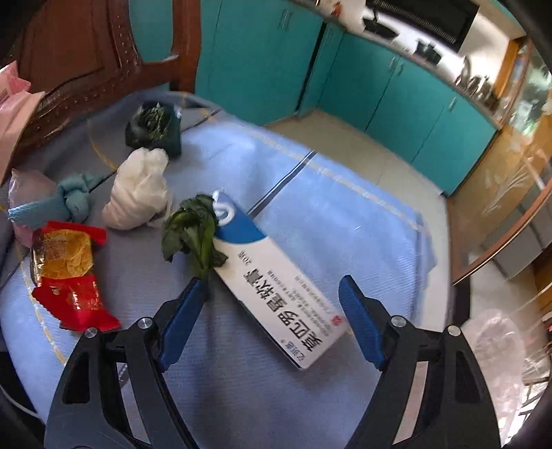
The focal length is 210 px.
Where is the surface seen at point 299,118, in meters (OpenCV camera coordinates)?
(0.182, -0.736, 1.352)

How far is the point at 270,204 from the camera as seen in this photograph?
7.88 inches

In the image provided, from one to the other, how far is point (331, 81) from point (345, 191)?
1507 millimetres

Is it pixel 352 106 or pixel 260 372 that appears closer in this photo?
pixel 260 372

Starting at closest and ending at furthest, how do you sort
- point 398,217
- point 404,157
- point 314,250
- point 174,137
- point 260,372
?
point 260,372 → point 314,250 → point 174,137 → point 398,217 → point 404,157

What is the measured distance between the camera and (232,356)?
11.2cm

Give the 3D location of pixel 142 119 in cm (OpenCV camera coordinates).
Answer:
(-15.1, -12.0, 18.9)

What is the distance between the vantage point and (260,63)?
714 mm

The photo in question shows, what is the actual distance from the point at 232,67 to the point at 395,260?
0.807m

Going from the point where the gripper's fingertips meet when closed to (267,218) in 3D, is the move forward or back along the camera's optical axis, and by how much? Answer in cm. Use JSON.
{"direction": "forward", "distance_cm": 5.9}

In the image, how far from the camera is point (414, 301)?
6.08 inches

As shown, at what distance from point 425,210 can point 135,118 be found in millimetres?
1437

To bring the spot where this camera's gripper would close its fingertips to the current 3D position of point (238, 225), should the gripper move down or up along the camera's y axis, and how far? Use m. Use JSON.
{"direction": "up", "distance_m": 0.035}

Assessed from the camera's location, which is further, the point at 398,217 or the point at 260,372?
the point at 398,217

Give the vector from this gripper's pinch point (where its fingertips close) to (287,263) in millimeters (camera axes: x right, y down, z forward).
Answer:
(8, -11, 6)

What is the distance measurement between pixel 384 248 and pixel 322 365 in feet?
0.424

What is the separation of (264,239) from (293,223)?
55 millimetres

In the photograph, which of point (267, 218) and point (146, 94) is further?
point (146, 94)

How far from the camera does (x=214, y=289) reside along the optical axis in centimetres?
13.7

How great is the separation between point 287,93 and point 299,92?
0.141m

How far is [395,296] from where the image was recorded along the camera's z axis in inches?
6.18

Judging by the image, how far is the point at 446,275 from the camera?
2.624 feet

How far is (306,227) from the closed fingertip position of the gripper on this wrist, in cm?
7.6

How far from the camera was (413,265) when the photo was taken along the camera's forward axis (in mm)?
183

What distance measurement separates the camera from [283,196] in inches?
8.29

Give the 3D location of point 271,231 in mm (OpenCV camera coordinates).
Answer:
(-1, 6, 181)

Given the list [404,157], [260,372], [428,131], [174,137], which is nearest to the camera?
[260,372]
